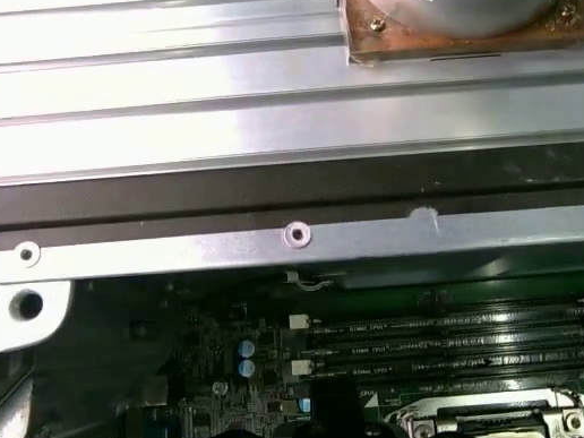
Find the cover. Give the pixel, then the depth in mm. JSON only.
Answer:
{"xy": [565, 408], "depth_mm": 200}

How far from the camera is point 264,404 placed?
213mm

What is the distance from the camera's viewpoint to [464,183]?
8.0 cm

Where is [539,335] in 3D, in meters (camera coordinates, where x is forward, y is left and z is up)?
(0.212, -0.120, -0.057)

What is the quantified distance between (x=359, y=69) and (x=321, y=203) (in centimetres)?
22.0

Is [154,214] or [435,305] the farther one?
[435,305]

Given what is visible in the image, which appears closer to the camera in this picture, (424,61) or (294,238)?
(294,238)

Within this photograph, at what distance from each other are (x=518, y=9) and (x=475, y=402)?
21.9 centimetres

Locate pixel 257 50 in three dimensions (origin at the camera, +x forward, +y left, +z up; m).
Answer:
(0.287, 0.022, 0.107)

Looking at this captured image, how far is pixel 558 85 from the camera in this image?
27.1cm

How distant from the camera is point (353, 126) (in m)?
0.270

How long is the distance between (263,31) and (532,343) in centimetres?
24.0

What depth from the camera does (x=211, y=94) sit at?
0.280m

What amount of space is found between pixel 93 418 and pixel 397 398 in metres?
0.134

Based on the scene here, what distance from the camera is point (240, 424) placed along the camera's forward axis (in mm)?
212

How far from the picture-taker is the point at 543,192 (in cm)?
8.0

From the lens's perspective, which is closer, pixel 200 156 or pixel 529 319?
pixel 529 319

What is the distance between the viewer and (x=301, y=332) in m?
0.211
